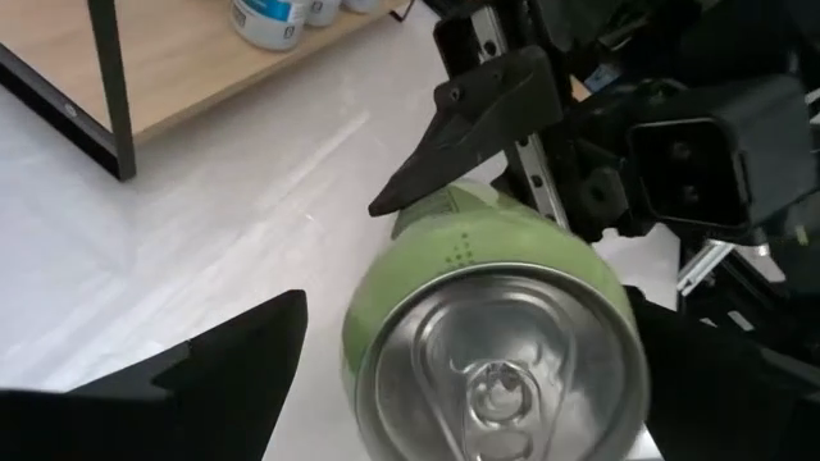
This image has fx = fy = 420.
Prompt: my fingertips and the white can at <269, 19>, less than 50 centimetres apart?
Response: Yes

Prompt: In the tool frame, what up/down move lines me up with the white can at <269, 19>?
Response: 10.2 centimetres up

